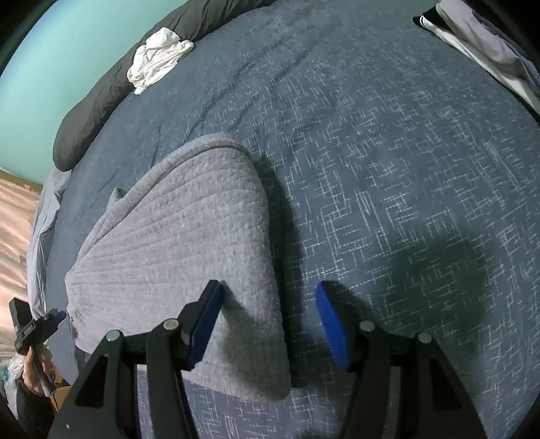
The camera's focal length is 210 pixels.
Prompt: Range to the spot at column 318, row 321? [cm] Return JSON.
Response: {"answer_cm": 11.4}

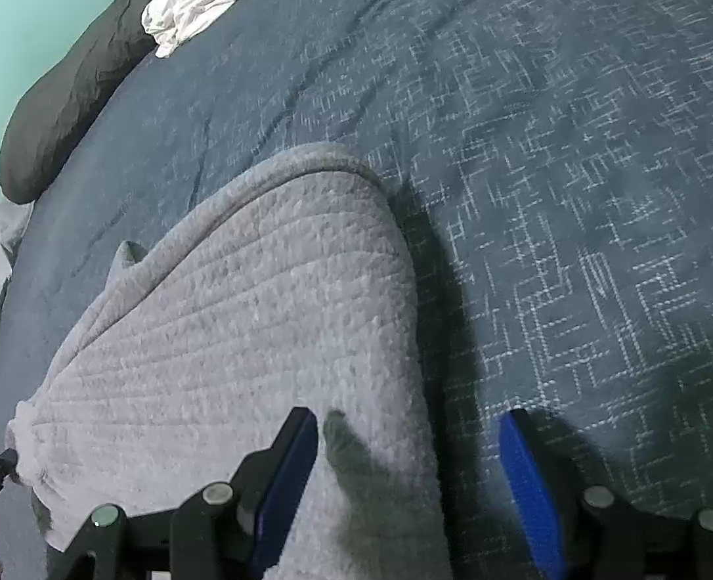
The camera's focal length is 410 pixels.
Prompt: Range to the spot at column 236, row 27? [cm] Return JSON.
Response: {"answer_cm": 47.9}

